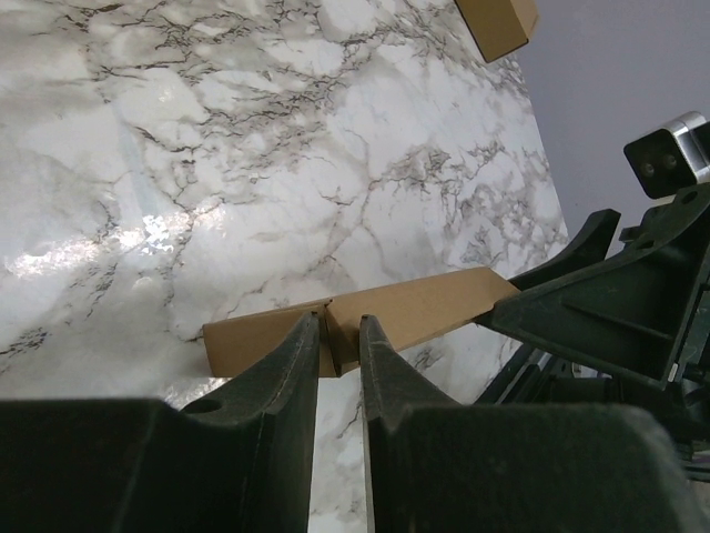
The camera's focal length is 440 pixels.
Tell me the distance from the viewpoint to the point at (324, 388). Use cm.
25.1 cm.
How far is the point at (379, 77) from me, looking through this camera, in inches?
13.6 in.
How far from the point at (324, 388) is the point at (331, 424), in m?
0.021 m.
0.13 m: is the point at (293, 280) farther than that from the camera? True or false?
True.
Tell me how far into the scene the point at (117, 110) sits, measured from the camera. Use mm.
189 mm.
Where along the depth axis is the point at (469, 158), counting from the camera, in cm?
44.0 cm.
